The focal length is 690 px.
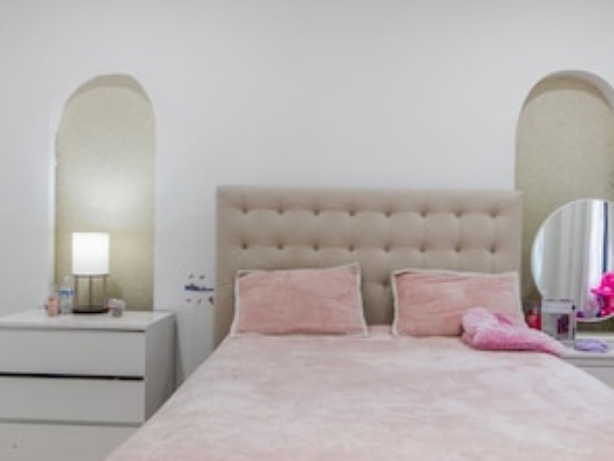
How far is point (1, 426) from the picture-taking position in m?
3.16

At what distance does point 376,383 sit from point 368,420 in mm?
452

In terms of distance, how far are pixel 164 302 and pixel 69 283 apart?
530 mm

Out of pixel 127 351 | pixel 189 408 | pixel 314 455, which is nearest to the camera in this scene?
pixel 314 455

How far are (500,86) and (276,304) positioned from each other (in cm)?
164

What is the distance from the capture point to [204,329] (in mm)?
3647

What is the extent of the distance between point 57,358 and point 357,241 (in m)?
1.54

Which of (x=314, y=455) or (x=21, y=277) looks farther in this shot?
(x=21, y=277)

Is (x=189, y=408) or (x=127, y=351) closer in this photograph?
(x=189, y=408)

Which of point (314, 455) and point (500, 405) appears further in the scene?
point (500, 405)

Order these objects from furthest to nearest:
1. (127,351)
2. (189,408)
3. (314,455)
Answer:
(127,351), (189,408), (314,455)

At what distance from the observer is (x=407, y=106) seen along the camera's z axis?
3.62 metres

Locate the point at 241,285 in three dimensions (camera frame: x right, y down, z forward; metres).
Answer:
(-0.31, 0.27, 3.30)

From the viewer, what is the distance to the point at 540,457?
58.2 inches

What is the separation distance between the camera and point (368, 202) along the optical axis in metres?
3.48

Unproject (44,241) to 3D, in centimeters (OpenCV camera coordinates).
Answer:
(-140, 7, 369)

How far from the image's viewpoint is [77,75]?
370 cm

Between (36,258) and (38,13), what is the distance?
1298 mm

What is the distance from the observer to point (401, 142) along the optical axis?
143 inches

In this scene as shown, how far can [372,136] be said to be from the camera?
363 cm

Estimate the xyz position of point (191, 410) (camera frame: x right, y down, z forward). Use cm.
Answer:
(-31, 48, 182)

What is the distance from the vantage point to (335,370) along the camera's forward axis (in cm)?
236

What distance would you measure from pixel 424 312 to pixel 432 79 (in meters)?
1.25
